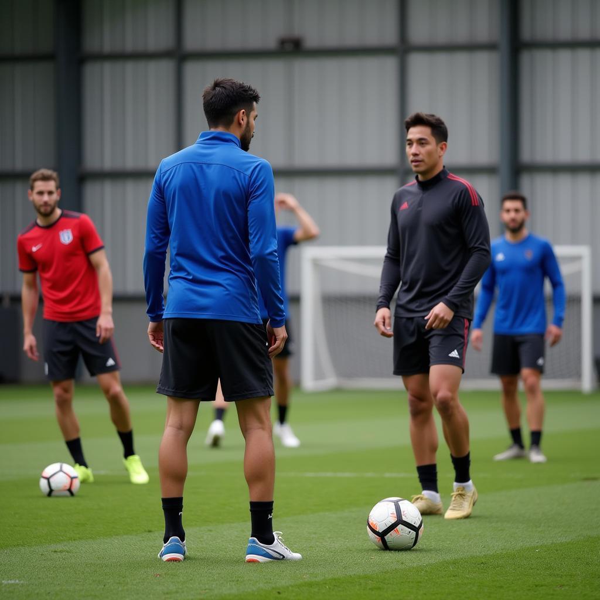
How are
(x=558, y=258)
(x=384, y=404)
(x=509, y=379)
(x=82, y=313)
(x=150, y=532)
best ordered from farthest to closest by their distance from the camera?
(x=558, y=258) > (x=384, y=404) > (x=509, y=379) > (x=82, y=313) > (x=150, y=532)

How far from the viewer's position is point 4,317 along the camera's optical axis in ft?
151

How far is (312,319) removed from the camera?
4097cm

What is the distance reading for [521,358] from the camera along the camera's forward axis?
731 inches

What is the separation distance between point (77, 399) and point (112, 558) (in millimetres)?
26880

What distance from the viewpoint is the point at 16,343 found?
152ft

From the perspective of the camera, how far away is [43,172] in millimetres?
15641

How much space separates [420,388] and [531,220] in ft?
107

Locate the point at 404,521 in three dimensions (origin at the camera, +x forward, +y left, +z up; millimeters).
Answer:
(10523, -494, -1045)

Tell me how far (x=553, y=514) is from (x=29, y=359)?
114 feet

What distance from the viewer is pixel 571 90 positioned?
4397cm

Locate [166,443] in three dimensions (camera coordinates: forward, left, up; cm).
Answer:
(972, 58, -63)

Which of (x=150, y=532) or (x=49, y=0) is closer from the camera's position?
(x=150, y=532)

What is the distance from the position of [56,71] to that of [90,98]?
0.93 metres

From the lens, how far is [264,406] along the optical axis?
9.75 meters

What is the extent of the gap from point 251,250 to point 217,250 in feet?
0.66

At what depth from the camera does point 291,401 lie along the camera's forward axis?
35.2 metres

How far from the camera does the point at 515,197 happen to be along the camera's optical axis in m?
18.5

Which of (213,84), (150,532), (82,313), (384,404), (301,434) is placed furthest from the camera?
(384,404)

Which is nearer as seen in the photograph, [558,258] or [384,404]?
[384,404]

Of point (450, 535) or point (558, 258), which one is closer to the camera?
point (450, 535)

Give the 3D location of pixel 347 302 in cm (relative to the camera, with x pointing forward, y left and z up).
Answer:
(4556, -97, -5)

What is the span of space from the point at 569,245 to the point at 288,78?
22.6ft
